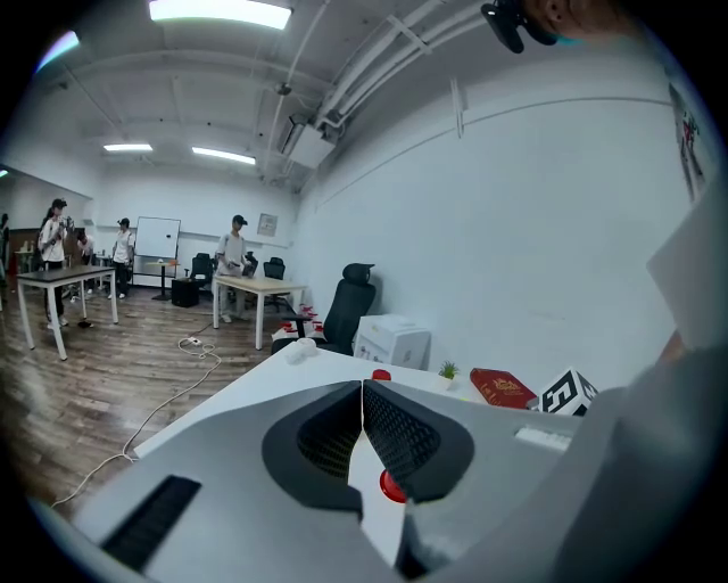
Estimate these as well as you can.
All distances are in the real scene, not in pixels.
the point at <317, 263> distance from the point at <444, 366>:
2.20 meters
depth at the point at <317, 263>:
2.54 meters
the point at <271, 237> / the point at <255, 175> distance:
1.69 meters
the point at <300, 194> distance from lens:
4.26 meters
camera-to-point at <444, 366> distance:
0.85 meters
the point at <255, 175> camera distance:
3.47 meters
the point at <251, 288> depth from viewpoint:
1.80 meters
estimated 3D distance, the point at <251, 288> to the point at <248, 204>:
3.37 meters
